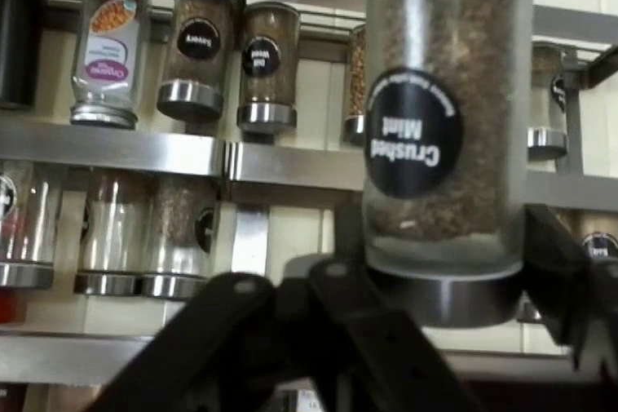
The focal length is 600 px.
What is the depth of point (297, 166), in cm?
38.5
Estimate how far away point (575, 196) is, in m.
0.407
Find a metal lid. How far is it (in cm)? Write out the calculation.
Location: (263, 117)
Endpoints: (237, 118), (296, 118)
Span in the image = 296 - 237 = 59 px
Actual span: about 4.1 cm
Distance from the camera = focal length * actual span / span in the image = 600 * 4.1 / 59 = 41.7 cm
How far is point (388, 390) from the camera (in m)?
0.084
